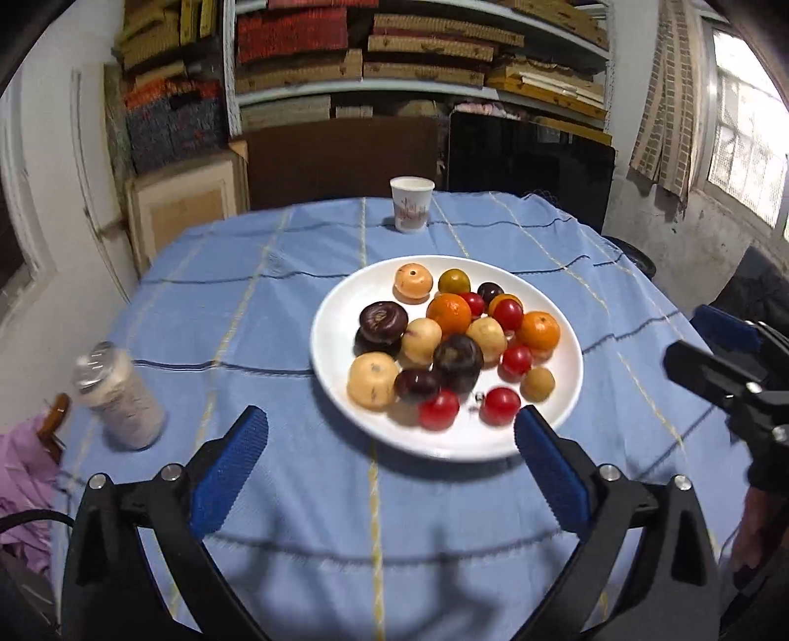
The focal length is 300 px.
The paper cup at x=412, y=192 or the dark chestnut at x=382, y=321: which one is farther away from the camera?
The paper cup is more distant.
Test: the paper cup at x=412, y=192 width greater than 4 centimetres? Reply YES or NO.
YES.
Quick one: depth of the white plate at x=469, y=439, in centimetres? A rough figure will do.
22 centimetres from the camera.
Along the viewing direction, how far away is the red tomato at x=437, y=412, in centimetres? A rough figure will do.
Around 22 centimetres.
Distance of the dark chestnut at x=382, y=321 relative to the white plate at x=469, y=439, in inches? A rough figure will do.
They're about 5 inches apart.
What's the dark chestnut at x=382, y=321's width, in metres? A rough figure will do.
0.04 metres, roughly.
